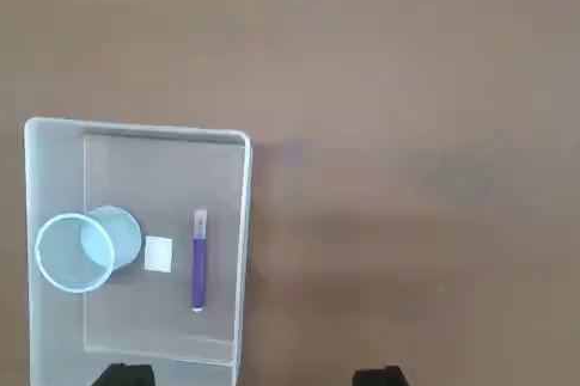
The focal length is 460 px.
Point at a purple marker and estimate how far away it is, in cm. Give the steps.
Pixel: (200, 218)
Edges: (198, 311), (200, 209)
Apparent span = sqrt((200 - 198)^2 + (311 - 209)^2) = 102 px
Physical span ≈ 13.3 cm
Distance from the camera = focal length * physical span / apparent span = 460 * 13.3 / 102 = 60.0 cm
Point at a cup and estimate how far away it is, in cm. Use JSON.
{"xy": [80, 247], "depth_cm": 60.0}
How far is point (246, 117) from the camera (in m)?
0.573
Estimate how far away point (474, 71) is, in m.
0.552
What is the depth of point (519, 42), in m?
0.544
